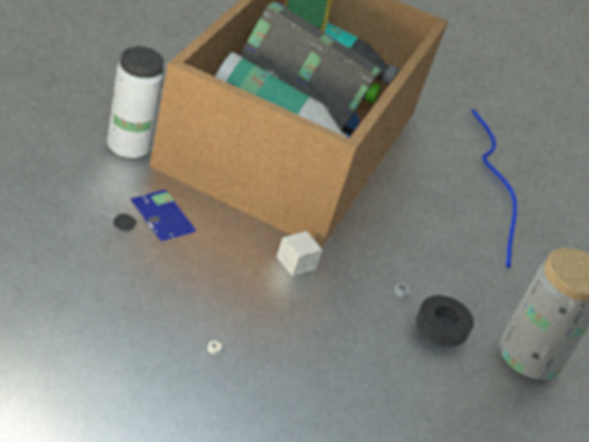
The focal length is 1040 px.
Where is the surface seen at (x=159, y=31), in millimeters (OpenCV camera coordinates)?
(-215, -304, 1658)

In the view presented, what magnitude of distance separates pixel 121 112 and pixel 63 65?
0.227 m

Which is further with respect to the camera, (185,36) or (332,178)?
(185,36)

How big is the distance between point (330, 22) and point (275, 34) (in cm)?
21.4

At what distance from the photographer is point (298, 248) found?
1301 millimetres

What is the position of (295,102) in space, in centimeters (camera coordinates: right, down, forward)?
(0.1, -15.6, 137.7)

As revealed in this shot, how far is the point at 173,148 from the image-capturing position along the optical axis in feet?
4.503

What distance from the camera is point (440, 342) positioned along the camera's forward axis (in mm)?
1283

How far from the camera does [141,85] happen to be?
1.326 metres

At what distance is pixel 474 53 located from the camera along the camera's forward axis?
5.995 feet

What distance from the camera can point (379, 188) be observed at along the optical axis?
1.487 m

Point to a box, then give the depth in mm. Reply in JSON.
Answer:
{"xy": [310, 61], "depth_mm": 1410}

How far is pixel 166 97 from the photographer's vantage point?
1329 mm

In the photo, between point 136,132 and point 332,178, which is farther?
point 136,132

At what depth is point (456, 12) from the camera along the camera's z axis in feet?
6.305

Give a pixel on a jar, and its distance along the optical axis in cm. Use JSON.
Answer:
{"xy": [136, 100], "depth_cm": 134.1}

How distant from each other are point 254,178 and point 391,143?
0.966 feet

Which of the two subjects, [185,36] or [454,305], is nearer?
[454,305]

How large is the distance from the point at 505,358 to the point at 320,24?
52.5 cm
